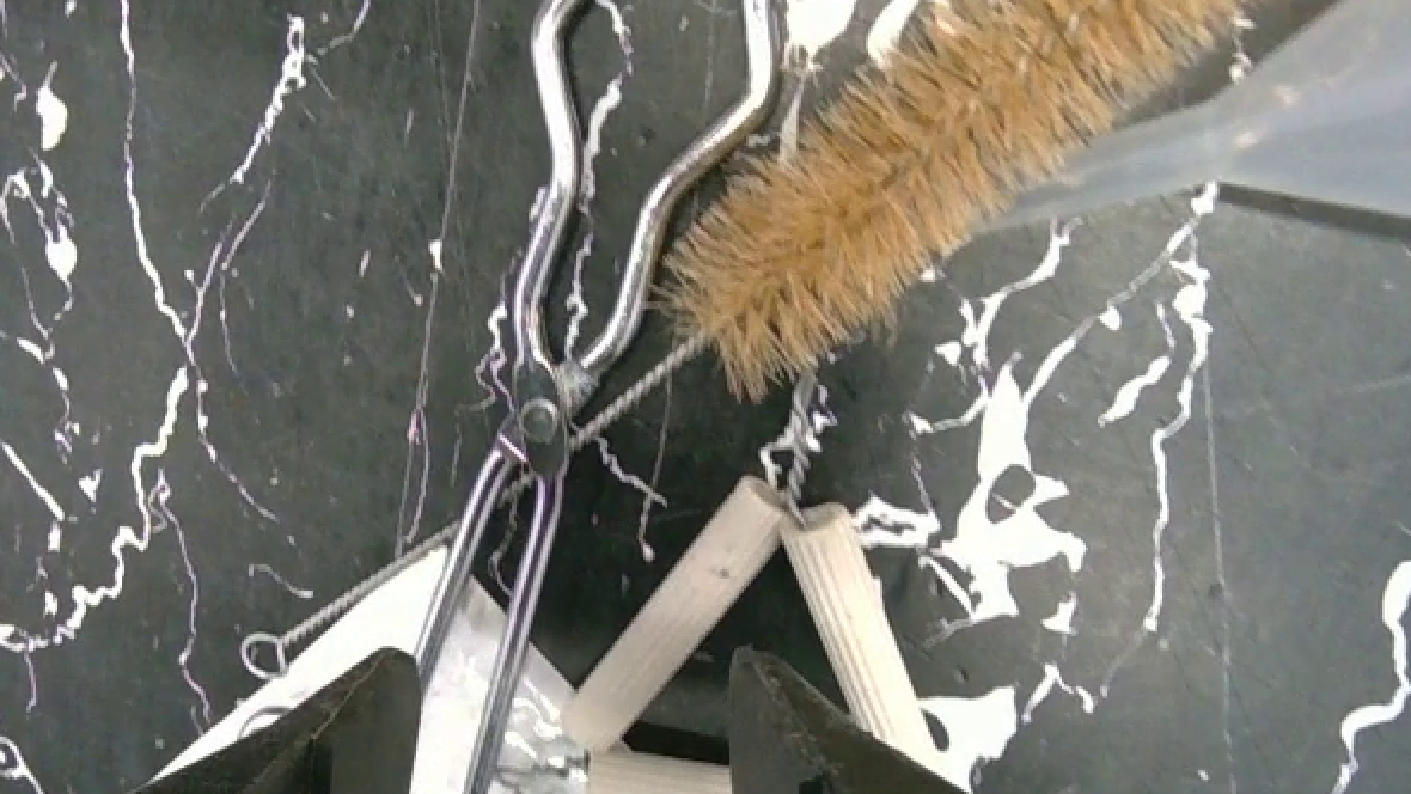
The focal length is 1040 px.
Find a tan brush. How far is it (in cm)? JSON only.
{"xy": [1046, 49], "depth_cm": 12.0}
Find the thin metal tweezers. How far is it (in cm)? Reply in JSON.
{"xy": [553, 381], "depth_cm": 16.0}
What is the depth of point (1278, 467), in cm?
15.0
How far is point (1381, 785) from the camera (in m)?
0.163
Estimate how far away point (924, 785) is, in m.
0.093
